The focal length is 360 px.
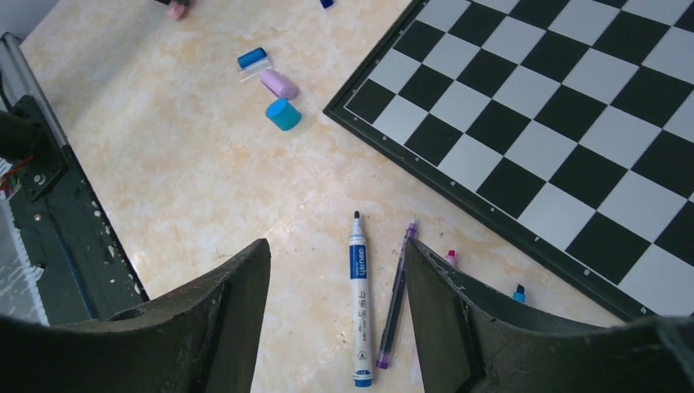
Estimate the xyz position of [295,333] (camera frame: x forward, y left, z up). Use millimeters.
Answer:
(308, 46, -117)

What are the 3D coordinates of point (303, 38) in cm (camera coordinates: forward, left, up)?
(40.0, 5.0, 18.2)

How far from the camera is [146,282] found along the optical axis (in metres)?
0.38

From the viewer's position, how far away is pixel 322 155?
348 mm

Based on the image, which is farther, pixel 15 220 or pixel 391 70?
pixel 15 220

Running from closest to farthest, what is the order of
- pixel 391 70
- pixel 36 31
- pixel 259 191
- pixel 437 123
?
pixel 437 123
pixel 391 70
pixel 259 191
pixel 36 31

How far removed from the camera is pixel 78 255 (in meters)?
0.42

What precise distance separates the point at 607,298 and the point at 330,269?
202mm

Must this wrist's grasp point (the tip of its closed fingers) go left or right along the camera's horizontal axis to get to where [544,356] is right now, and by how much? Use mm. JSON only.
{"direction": "right", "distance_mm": 32}

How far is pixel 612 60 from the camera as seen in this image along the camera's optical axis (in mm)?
260

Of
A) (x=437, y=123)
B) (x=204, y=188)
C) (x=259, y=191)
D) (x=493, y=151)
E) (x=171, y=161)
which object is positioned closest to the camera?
(x=493, y=151)

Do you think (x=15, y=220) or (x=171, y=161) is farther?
(x=15, y=220)

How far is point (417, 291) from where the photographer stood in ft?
0.41

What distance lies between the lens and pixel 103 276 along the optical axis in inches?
15.81

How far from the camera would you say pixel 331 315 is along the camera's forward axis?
0.30 meters

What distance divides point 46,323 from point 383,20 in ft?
1.67

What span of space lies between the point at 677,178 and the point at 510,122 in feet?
0.36

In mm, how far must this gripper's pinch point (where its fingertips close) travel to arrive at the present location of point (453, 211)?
169

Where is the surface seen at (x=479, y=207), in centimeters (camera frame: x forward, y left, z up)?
(26.5, -9.9, -0.6)

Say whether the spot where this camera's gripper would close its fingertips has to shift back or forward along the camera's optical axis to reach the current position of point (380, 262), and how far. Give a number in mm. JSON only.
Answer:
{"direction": "forward", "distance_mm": 151}

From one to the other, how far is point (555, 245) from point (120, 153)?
1.618ft

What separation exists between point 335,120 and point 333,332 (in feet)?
0.62

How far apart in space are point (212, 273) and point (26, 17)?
0.86 meters

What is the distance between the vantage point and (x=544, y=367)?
0.05m

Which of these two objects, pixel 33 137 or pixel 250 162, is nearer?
pixel 250 162

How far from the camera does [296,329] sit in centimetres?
30.9

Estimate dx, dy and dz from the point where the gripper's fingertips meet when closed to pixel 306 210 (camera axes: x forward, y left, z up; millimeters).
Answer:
(189, 35, 9)
